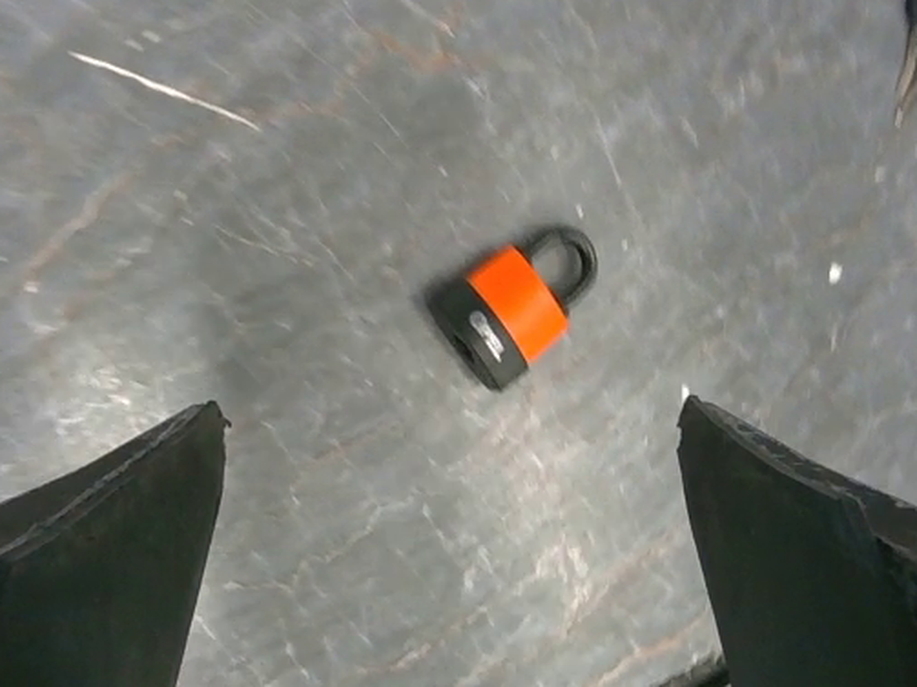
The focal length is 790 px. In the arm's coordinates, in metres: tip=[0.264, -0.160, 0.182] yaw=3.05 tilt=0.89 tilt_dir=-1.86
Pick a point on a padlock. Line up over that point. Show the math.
Padlock: pixel (500, 316)
Where the gripper would land: (350, 358)
Gap right in the picture ~ 0.056 m
Gap up in the picture ~ 0.017 m
Picture right, in the arm's axes = (cos(yaw), sin(yaw)) = (cos(3.05), sin(3.05)) = (-0.996, 0.091)
Picture up, in the arm's axes = (-sin(yaw), cos(yaw)) = (-0.091, -0.996)
Move = gap right * picture right + gap up * picture up = 0.056 * (-0.996, 0.091) + 0.017 * (-0.091, -0.996) = (-0.057, -0.012) m
New position = tip + move = (0.264, -0.160) + (-0.057, -0.012) = (0.207, -0.172) m
Distance to move = sqrt((-0.057)**2 + (-0.012)**2) = 0.058 m
Already lined up (within 0.02 m)? 0.058 >= 0.02, so no
